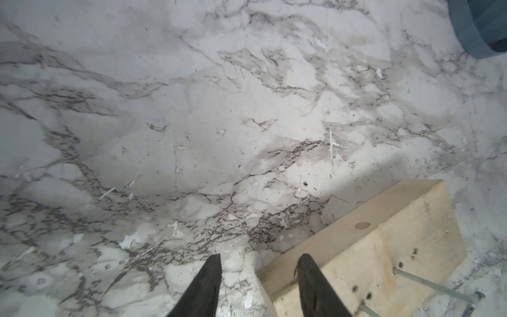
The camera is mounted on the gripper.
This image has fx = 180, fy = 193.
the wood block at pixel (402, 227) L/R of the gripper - right
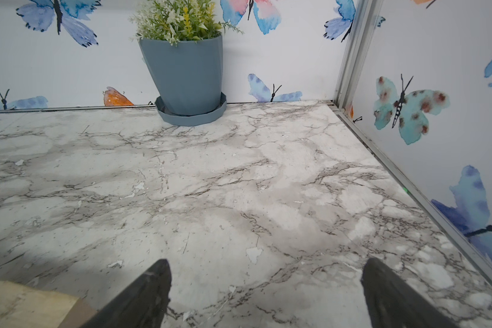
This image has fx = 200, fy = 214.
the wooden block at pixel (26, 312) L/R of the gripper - left
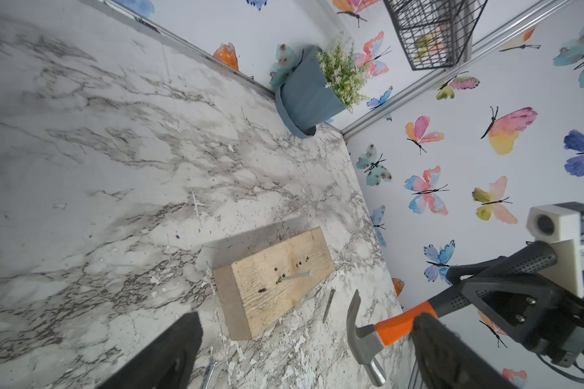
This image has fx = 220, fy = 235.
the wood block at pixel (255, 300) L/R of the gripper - left
